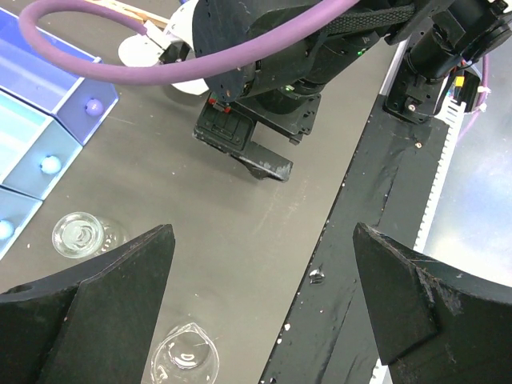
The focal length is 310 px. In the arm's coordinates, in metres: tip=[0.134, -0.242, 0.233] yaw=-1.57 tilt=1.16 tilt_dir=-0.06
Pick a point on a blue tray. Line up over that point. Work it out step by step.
Blue tray: at (38, 150)
Spot straight below the gripper: (236, 262)
Gap right in the picture ~ -0.195 m
Gap up in the picture ~ 0.096 m
Picture right, in the arm's axes = (cos(yaw), sin(yaw)) = (cos(-1.57), sin(-1.57)) = (0.001, -1.000)
Picture up, in the arm's axes = (-sin(yaw), cos(yaw)) = (1.000, 0.001)
Move = gap right * picture right + gap up * picture up = -0.195 * (0.001, -1.000) + 0.096 * (1.000, 0.001) = (0.096, 0.195) m
New position = tip + move = (0.134, -0.242) + (0.096, 0.195) = (0.230, -0.047) m
Length of the move = sqrt(0.096**2 + 0.195**2) = 0.217 m
Lined up before moving (within 0.02 m)? 0.217 >= 0.02, so no
